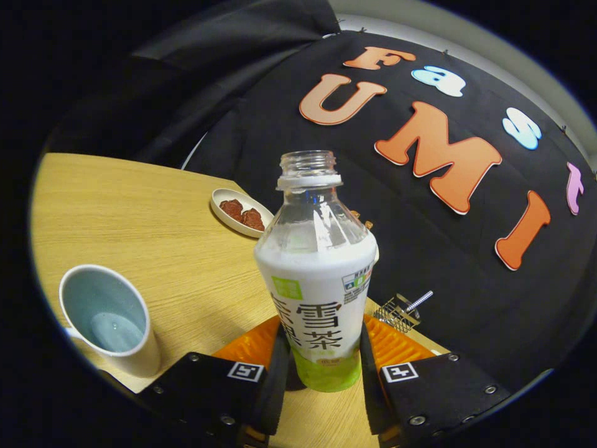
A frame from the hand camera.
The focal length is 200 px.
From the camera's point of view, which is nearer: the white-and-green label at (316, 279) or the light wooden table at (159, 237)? white-and-green label
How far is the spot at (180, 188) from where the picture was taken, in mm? 409
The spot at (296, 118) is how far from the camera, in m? 0.679
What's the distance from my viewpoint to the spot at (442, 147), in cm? 44.3
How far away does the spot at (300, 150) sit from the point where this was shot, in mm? 658
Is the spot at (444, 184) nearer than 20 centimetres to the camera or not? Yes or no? no
